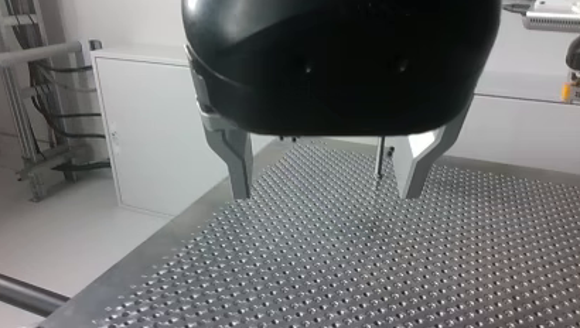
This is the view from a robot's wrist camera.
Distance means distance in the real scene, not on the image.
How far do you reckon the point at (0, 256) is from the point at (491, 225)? 180.1cm
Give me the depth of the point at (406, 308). 46.8cm
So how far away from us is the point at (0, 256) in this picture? 168.8cm
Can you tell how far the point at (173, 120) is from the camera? 170.5cm
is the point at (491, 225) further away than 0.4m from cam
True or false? true
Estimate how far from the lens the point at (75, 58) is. 203.0cm
